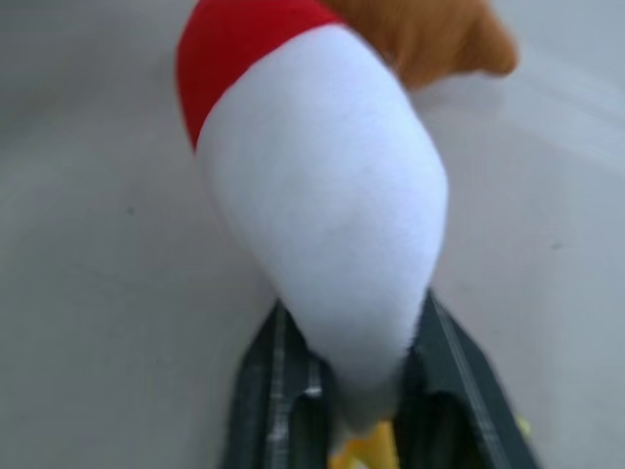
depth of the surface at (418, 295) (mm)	61
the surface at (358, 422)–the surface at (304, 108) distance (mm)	57
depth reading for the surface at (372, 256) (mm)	58
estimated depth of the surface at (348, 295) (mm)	59
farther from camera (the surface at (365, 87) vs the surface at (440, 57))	surface at (440, 57)
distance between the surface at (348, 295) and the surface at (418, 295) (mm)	12
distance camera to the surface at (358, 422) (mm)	71
